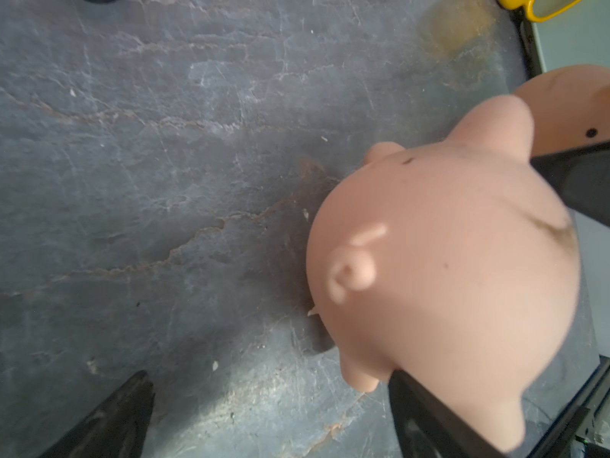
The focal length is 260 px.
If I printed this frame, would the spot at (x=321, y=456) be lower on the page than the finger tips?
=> Yes.
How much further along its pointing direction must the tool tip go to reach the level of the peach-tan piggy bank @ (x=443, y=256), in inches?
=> Approx. 0.2 inches.
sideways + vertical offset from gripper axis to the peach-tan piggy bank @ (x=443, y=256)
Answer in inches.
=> Move 2.1 inches to the right and 1.8 inches up.
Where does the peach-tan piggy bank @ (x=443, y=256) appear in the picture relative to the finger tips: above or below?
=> The peach-tan piggy bank @ (x=443, y=256) appears above the finger tips in the picture.
